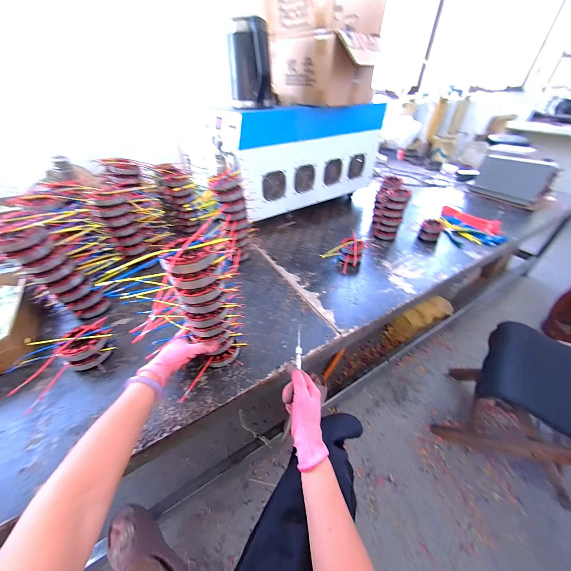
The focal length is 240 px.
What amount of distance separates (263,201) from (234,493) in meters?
1.049

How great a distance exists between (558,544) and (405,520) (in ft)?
1.429

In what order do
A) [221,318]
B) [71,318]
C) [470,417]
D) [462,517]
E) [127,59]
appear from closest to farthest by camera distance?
[221,318], [71,318], [462,517], [470,417], [127,59]

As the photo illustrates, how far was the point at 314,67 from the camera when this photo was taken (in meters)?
0.808

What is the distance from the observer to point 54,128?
1.526m

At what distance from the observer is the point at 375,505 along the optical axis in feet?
2.531

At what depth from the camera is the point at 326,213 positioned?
3.889 feet

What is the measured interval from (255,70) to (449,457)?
4.752ft

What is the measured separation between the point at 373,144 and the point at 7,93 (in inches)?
79.16

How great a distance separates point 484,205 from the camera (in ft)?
4.162

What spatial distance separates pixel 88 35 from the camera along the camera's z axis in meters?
1.360

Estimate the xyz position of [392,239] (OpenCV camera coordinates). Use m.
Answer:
(0.435, -0.186, 0.982)

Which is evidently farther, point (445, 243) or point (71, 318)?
point (445, 243)

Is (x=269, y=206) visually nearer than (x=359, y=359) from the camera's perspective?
Yes

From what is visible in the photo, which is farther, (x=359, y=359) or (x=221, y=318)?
(x=359, y=359)

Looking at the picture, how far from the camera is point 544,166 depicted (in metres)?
1.114

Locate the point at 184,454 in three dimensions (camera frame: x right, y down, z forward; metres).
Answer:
(-0.370, 0.620, 0.881)

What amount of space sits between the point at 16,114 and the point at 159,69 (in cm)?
85.7

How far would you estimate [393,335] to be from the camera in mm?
1231

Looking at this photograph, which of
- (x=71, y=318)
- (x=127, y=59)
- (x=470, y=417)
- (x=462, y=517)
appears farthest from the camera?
(x=127, y=59)

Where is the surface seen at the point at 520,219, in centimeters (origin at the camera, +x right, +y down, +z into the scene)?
(120.1, -33.4, 122.9)

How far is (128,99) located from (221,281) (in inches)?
75.25

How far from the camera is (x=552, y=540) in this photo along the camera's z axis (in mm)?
711
